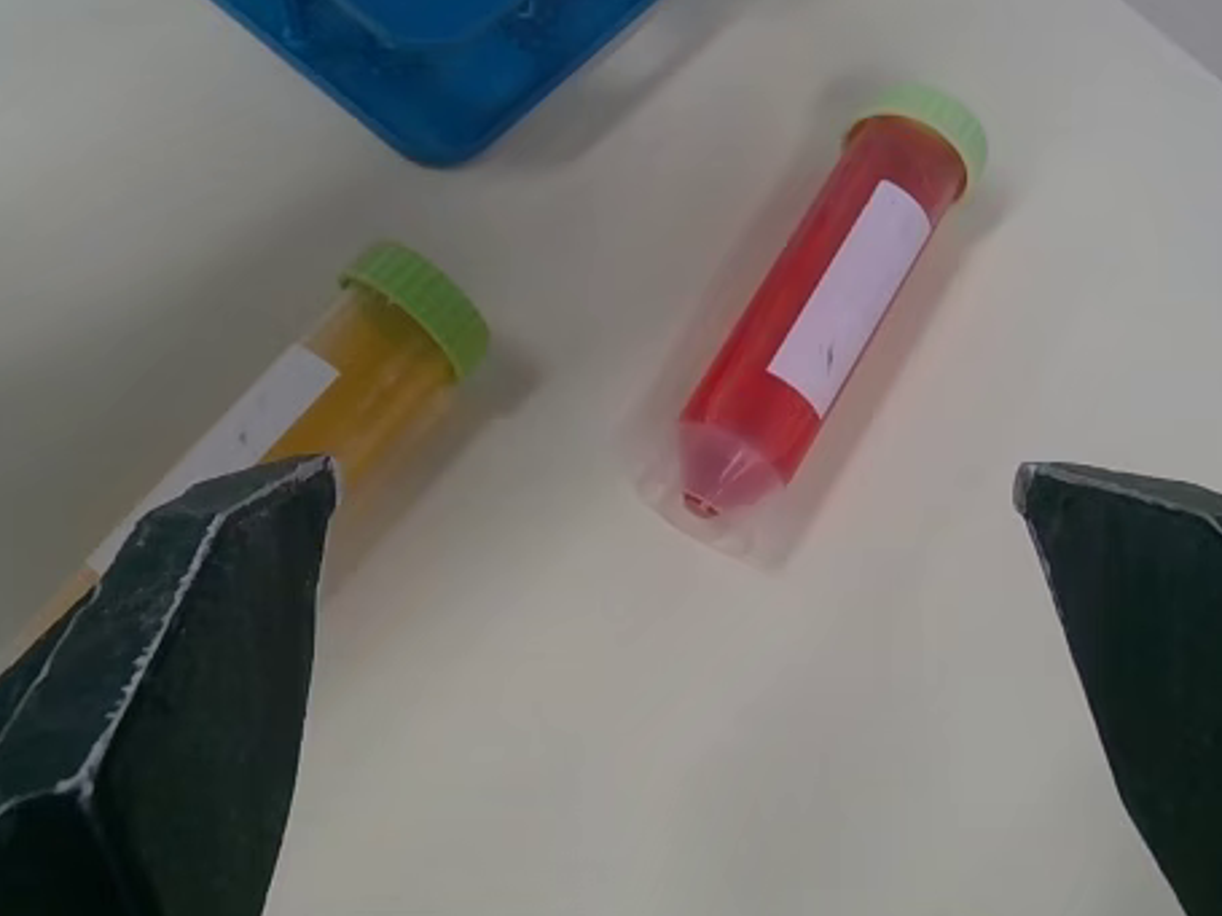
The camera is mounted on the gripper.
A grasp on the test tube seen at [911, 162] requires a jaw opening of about 2.8 centimetres.
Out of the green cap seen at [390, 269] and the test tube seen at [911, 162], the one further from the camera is the test tube.
